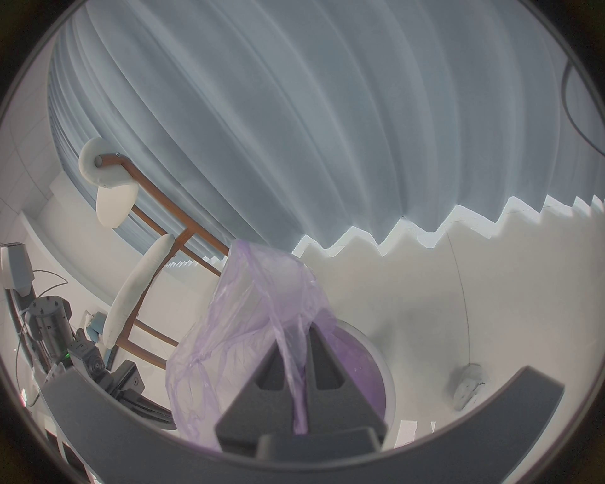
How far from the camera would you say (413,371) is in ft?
0.837

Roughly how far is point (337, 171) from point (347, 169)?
0.045 meters

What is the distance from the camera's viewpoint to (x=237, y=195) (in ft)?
1.593

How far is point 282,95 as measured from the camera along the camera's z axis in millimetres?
301

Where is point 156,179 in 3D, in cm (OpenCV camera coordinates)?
(-60.3, -26.7, 51.6)

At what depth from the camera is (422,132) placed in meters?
0.228

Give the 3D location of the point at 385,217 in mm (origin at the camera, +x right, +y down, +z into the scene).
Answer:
(237, -71, 423)

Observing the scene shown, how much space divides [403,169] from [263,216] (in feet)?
1.465

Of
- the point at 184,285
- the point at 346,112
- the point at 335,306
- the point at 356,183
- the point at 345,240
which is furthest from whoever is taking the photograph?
the point at 184,285

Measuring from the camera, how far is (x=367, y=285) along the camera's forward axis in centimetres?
45.2

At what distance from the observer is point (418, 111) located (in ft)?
0.659

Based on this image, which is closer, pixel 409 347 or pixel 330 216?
pixel 409 347

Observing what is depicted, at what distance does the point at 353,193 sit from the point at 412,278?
0.284 metres

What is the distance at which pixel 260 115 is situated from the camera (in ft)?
1.037

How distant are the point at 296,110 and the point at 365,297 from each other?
20.40 inches

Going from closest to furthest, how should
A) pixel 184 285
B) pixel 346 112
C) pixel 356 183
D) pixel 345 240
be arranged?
1. pixel 346 112
2. pixel 356 183
3. pixel 345 240
4. pixel 184 285

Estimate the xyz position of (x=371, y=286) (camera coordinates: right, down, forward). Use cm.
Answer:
(20.5, 12.4, 44.4)

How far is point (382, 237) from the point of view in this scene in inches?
18.28

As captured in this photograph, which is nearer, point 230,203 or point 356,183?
point 356,183

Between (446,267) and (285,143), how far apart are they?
53.1 cm

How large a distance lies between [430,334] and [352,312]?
213 millimetres

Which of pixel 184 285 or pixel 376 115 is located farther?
pixel 184 285

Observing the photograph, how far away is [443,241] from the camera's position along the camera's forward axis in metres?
0.388
